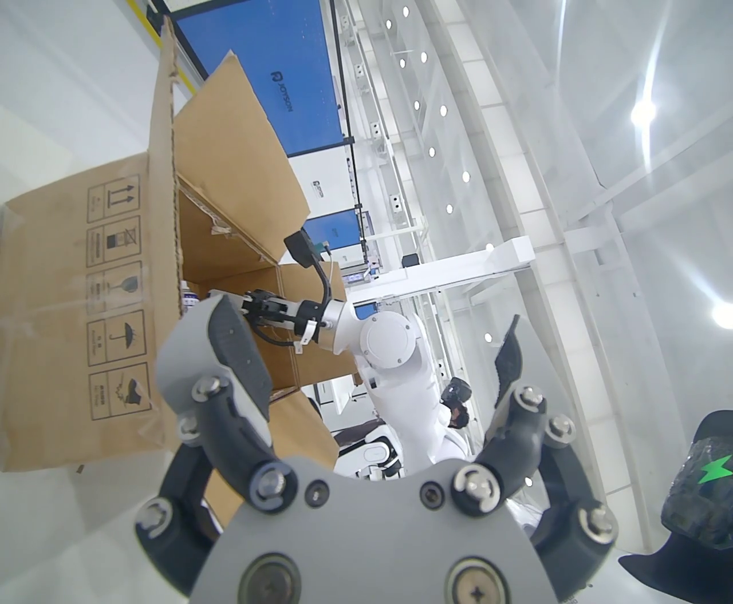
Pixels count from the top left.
Find the real distance, not the image one, between the spot at pixel <233, 27> and the spot at pixel <375, 289>. (in metres) Reply in plain English.
Close to 4.72 m.
Find the real distance, not the image one, between the spot at pixel <385, 253> and the spot at pixel <584, 325>. (in metres) Reply in plain English.
Close to 4.38 m.
Find the real distance, not the image one, between the spot at pixel <662, 348> and the spot at pixel <295, 141>. (in metres) Reply in plain English.
Close to 5.36 m.
How far does the camera sit from the spot at pixel <295, 141> (metres)? Reply in plain English.
2.73 m.
Check: the spot at pixel <375, 289> nearer than 3 m to camera? Return a boolean.
false
